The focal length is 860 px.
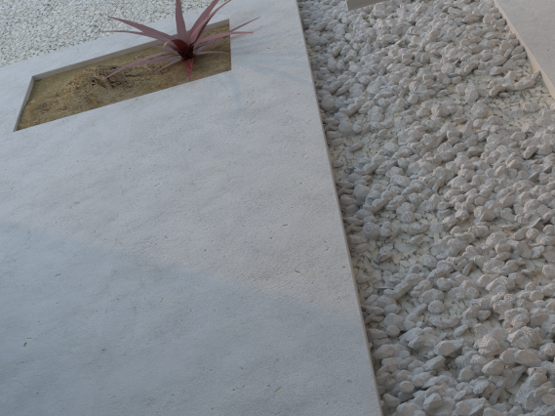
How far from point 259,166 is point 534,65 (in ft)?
3.71

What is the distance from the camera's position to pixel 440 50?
3.59 m

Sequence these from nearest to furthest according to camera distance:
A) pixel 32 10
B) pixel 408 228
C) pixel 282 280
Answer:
pixel 282 280 → pixel 408 228 → pixel 32 10

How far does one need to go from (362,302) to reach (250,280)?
13.5 inches

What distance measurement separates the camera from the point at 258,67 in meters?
3.71

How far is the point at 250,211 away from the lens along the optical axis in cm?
288

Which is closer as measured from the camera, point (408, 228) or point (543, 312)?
point (543, 312)

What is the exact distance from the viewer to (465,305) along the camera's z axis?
243cm

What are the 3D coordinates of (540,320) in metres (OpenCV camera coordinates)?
(0.70, 0.30, 2.27)

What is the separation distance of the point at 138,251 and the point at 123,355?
0.49m

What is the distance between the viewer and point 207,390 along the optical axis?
2.28 metres

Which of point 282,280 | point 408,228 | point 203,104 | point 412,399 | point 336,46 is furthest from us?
point 336,46

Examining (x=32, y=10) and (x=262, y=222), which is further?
(x=32, y=10)

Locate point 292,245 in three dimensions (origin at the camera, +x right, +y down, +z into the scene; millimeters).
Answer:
(46, 118, 2675)

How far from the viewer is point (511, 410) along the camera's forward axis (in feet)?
6.78

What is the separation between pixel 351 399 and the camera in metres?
2.12

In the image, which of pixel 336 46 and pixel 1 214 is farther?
pixel 336 46

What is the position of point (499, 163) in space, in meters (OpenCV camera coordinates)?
(0.73, -0.14, 2.83)

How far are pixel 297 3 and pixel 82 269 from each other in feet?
6.36

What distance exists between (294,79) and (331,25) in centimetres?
63

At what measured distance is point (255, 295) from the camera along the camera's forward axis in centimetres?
253

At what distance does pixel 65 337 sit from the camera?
2.62 metres

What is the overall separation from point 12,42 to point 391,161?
2.95 meters
